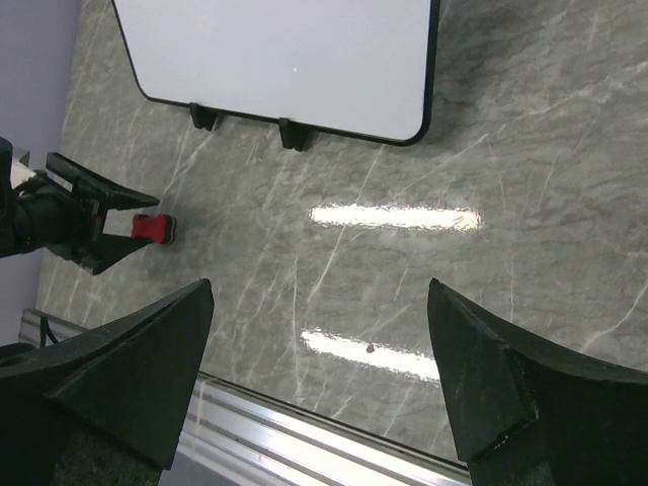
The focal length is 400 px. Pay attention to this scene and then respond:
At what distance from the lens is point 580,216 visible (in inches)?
11.17

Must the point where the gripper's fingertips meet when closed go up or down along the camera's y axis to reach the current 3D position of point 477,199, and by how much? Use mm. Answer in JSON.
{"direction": "up", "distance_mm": 52}

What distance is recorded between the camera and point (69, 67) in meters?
0.762

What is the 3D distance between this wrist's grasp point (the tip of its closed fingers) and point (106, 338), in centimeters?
7.5

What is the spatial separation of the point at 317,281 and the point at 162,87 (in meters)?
0.324

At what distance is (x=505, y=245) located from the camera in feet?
1.012

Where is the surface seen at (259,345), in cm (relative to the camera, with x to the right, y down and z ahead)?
(-7.8, 11.3, 42.9)

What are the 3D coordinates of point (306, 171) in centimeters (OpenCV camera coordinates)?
(-2.7, -7.3, 42.0)

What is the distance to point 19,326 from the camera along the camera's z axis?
0.728 metres

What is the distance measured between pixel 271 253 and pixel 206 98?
0.646 ft

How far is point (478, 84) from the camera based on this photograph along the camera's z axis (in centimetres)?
33.3

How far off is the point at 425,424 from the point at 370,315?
0.101m

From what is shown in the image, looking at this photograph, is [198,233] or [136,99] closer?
[198,233]

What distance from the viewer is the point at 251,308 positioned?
44.0 cm

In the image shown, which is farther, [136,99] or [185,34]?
[136,99]

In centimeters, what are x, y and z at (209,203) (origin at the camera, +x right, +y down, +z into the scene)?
(-15.3, -4.7, 49.5)

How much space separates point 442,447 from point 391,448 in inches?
1.78

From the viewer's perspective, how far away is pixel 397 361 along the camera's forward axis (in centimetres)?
34.5

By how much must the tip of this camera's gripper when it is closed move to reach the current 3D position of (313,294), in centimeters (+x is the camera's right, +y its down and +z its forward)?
(-1.3, 3.5, 24.9)

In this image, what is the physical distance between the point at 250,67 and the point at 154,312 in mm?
346

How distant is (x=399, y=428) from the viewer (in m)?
0.338

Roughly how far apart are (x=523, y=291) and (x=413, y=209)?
11.2 cm

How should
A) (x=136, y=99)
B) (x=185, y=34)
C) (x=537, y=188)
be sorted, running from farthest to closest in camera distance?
(x=136, y=99) → (x=185, y=34) → (x=537, y=188)

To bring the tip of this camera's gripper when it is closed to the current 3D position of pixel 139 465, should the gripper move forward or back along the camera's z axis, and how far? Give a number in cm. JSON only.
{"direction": "back", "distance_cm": 5.3}

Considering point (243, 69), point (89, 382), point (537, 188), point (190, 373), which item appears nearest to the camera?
point (89, 382)

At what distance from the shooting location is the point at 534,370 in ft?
0.233

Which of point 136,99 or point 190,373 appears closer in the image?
point 190,373
